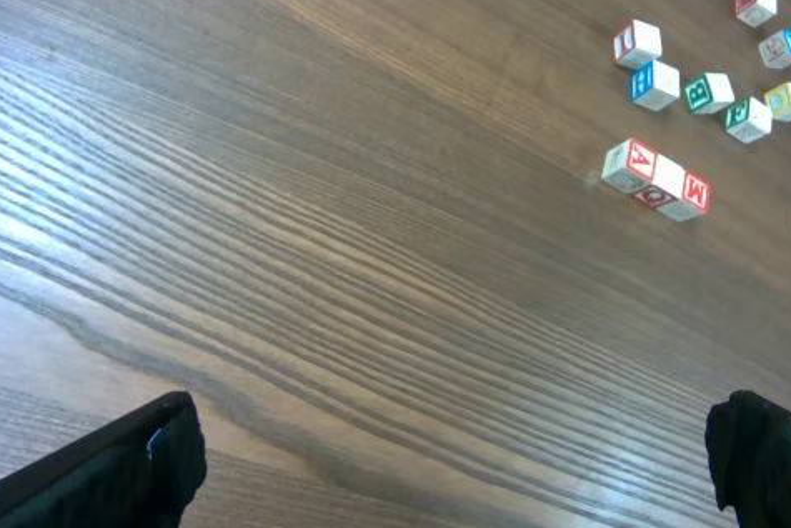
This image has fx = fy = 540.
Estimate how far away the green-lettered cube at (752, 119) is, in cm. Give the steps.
True size ~ 4.2 cm
Edge pixels: (726, 128), (770, 113)
Apparent size = sqrt((770 - 726)**2 + (128 - 113)**2) = 46 px
Depth = focal length * true size / apparent size = 540 * 4.2 / 46 = 49.3 cm
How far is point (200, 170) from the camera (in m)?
0.321
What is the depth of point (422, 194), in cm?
37.6
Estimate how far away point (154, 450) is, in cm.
8.1
